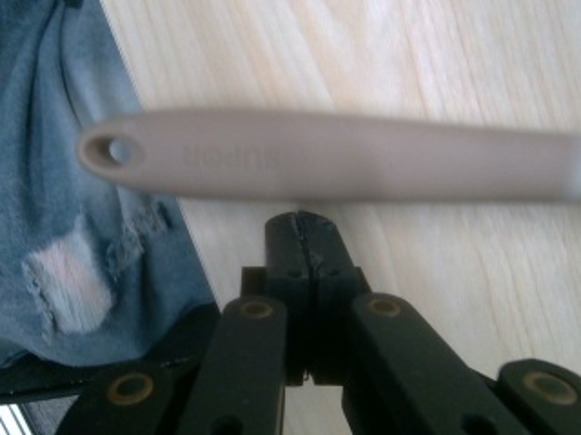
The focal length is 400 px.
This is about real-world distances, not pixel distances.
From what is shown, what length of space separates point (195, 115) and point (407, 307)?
5.7 cm

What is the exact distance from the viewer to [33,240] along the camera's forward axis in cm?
16.6

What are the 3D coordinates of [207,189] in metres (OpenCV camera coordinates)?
(-0.018, -0.006, 0.085)

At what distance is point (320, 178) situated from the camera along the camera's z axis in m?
0.083

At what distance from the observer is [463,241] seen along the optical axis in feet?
0.372

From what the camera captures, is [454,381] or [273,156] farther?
[273,156]

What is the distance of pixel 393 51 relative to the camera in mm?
103

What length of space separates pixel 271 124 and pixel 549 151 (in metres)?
0.067

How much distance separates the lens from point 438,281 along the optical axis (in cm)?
11.6

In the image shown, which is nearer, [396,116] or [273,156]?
[273,156]

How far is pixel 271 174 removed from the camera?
0.083 meters

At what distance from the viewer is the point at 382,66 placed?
0.104 meters

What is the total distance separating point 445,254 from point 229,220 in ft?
0.203

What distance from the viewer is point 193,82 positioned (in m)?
0.106

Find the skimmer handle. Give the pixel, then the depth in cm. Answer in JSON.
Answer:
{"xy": [349, 165], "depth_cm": 8.2}

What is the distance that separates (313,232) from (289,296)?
0.017 metres

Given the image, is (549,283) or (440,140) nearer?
(440,140)

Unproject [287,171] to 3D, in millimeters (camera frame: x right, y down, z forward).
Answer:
(-1, -10, 83)
